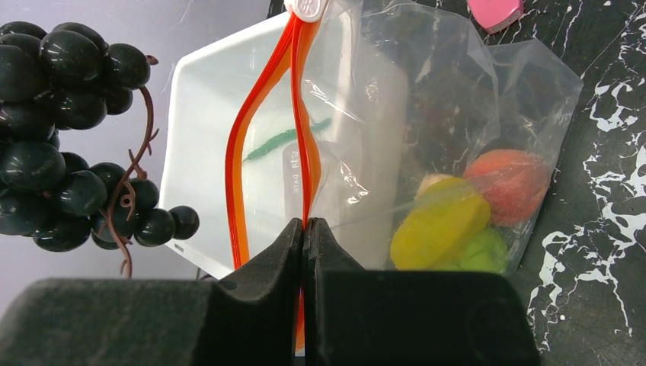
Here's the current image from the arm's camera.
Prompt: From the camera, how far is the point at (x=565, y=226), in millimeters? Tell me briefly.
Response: The distance between the lens and the point at (x=565, y=226) is 288 millimeters.

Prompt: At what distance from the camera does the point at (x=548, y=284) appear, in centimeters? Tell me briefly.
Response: Along the camera's viewing axis, the point at (x=548, y=284) is 29.5 centimeters out.

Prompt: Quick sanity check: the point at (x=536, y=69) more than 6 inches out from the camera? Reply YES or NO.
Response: YES.

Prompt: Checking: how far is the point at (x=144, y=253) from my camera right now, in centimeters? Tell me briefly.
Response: The depth of the point at (x=144, y=253) is 68.4 centimeters.

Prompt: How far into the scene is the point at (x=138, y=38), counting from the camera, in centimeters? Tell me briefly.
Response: The distance between the lens and the point at (x=138, y=38) is 55.1 centimeters.

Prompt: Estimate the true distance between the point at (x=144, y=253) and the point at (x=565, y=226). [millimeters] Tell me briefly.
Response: A string stretched from the point at (x=144, y=253) to the point at (x=565, y=226) would measure 716 millimeters.

